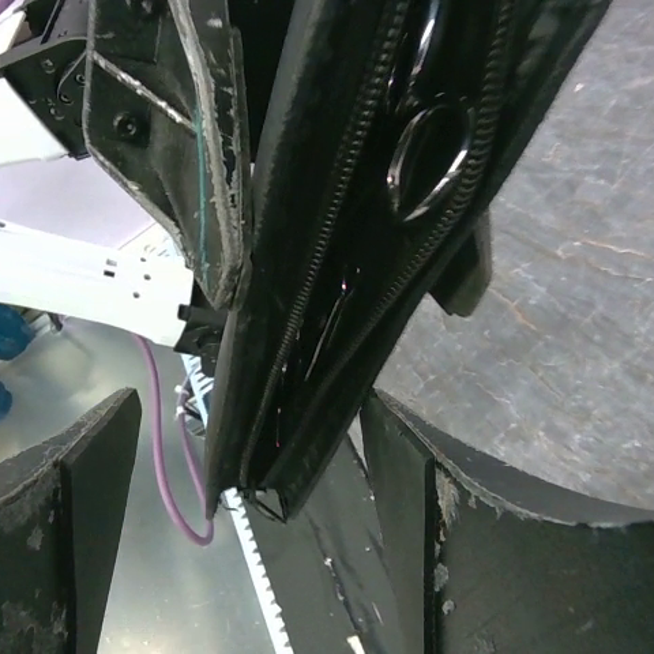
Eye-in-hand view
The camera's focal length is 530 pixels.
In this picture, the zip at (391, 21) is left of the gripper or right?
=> Right.
